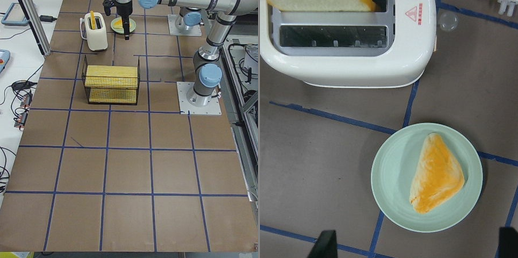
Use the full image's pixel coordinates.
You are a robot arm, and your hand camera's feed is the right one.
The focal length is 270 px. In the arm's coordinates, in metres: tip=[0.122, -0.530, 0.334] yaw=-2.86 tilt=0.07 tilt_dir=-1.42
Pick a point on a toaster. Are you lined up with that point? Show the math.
Toaster: at (344, 64)
Going straight down, the gripper lands at: (402, 162)
Error right in the image ≈ -0.071 m
Error up in the image ≈ 0.141 m
Image right, in the arm's axes = (cos(yaw), sin(yaw)) = (cos(-2.86), sin(-2.86)) = (-0.961, -0.278)
Image up, in the arm's axes = (-sin(yaw), cos(yaw)) = (0.278, -0.961)
Move = error right × image right + error up × image up = -0.071 × (-0.961, -0.278) + 0.141 × (0.278, -0.961) = (0.107, -0.116) m
Target = tip + move = (0.122, -0.530) + (0.107, -0.116) = (0.229, -0.646) m
Length of the move = √(0.107² + (-0.116)²) = 0.158 m
Lined up (within 0.02 m)? 0.158 ≥ 0.02, so no
